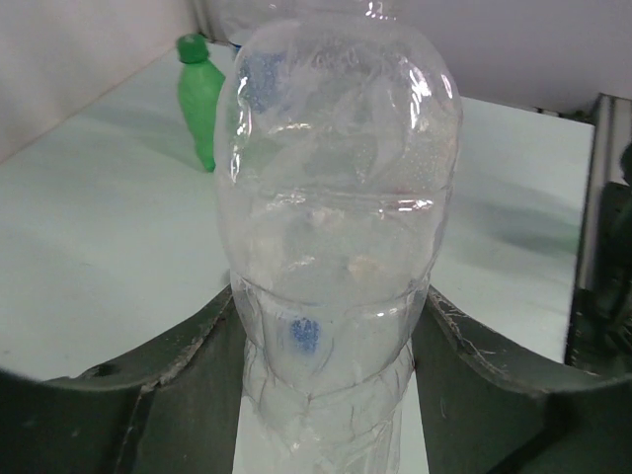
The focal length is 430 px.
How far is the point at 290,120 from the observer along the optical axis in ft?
0.293

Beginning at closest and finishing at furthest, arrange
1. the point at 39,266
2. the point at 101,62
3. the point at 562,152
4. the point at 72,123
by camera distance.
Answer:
the point at 39,266 < the point at 562,152 < the point at 72,123 < the point at 101,62

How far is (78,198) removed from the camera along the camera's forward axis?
0.530m

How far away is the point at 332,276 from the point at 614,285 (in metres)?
0.407

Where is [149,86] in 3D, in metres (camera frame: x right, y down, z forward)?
(-0.269, -0.245, 0.705)

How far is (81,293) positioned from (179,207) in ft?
0.452

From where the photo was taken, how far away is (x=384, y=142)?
8.9cm

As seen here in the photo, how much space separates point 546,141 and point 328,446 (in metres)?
0.565

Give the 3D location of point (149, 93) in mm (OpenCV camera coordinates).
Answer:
(-263, -228, 689)

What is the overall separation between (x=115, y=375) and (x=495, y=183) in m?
0.507

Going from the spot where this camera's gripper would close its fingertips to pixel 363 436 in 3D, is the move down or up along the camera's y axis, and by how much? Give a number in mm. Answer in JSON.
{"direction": "down", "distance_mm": 34}

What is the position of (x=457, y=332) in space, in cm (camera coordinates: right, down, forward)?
(3.3, 2.2, 9.6)

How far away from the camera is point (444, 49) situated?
2.195ft

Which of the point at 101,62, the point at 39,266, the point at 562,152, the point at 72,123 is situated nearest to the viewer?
the point at 39,266

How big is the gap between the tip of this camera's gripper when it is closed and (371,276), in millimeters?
59

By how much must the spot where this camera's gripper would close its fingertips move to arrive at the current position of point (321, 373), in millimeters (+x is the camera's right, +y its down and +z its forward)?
(-5, 13, -52)

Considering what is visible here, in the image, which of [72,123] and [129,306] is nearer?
[129,306]

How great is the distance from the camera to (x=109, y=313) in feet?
1.368

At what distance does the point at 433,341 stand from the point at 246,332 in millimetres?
52

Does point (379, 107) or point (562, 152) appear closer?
point (379, 107)

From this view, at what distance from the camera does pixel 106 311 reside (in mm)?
419

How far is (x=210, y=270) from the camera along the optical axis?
44.4 cm

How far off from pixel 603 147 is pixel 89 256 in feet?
2.104

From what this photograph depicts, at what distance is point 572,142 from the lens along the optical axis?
545 millimetres

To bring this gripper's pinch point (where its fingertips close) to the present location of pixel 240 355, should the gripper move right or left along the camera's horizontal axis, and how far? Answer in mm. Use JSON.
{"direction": "left", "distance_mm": 28}

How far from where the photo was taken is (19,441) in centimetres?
4.3

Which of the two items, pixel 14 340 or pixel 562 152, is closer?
pixel 14 340
